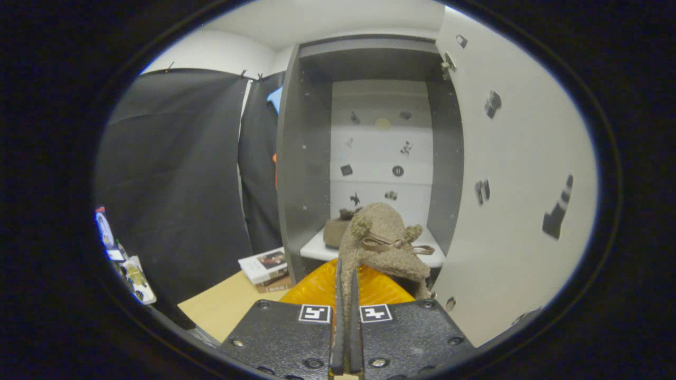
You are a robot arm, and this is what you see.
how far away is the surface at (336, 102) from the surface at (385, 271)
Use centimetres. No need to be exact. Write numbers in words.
Sixty-three centimetres.
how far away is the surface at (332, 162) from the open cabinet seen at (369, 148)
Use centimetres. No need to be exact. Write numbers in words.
Fourteen centimetres.
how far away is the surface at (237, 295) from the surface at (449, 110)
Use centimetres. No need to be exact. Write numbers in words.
One hundred three centimetres.
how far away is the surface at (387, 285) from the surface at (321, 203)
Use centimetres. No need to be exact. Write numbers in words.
Forty-four centimetres.
